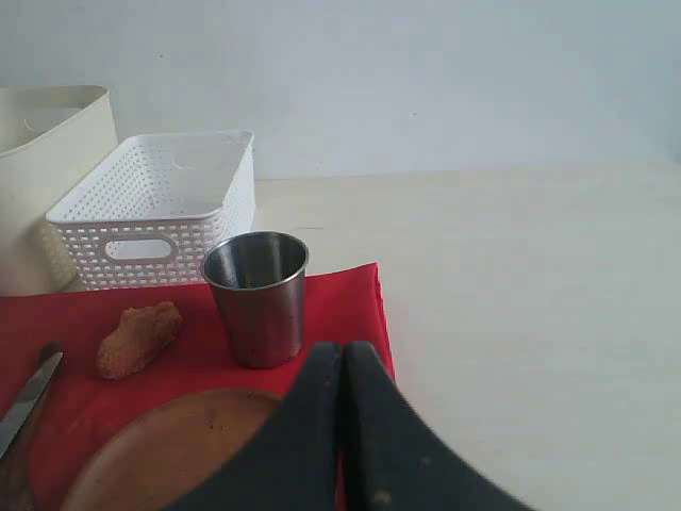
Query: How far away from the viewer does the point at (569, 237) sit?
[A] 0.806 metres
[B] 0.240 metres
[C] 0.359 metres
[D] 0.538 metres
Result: D
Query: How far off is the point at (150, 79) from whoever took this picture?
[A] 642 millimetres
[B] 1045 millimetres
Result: A
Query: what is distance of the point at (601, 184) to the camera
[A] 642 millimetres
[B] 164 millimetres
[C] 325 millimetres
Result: A
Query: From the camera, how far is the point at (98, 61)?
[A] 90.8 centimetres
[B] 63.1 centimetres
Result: B
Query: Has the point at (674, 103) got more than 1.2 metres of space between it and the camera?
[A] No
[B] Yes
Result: A
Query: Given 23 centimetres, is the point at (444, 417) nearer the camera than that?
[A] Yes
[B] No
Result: B
